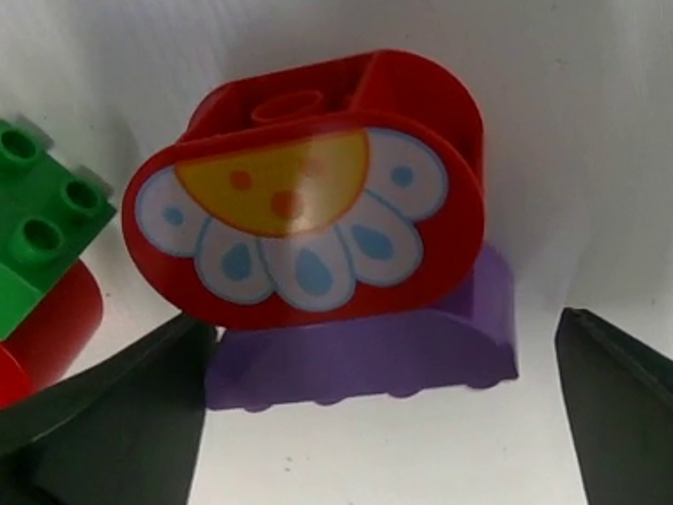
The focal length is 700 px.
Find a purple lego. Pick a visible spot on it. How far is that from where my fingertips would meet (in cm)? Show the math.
Where the fingertips would meet: pixel (383, 327), depth ~ 14.9 cm
Purple lego: pixel (456, 341), depth ~ 12.3 cm
Forward = object depth - fingertip depth = 12.3 - 14.9 = -2.6 cm
Right of the fingertips ~ 1.3 cm
Down from the fingertips ~ -0.1 cm
Distance = sqrt(forward**2 + right**2 + down**2) = sqrt((-2.6)**2 + 1.3**2 + (-0.1)**2) = 2.9 cm
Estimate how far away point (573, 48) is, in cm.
12.5
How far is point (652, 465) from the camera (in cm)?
9.6
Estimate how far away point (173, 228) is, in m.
0.118
